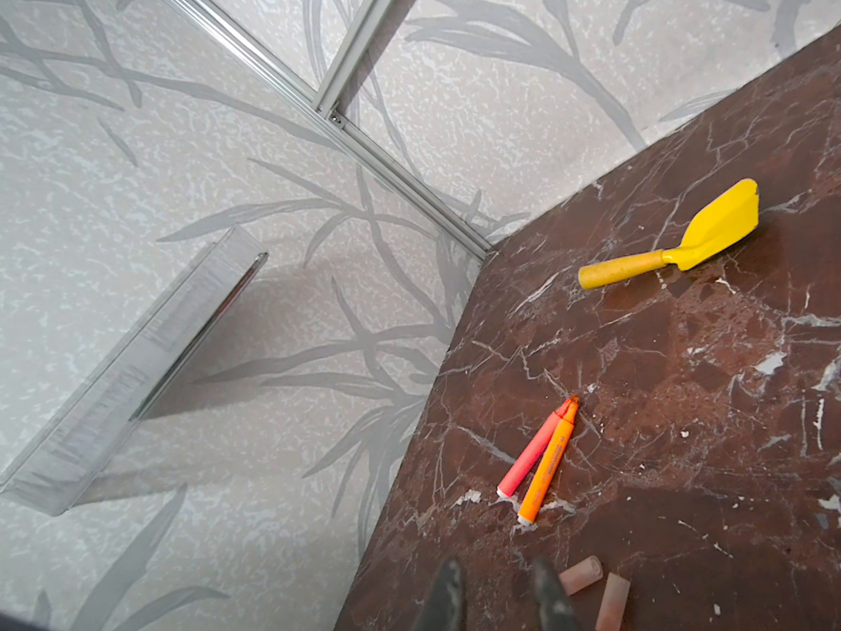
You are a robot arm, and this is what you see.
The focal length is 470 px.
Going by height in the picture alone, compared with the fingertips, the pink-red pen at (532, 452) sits higher.
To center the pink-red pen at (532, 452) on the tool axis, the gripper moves 47 millimeters right and 243 millimeters down.
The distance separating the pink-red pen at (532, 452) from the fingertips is 389 millimeters.
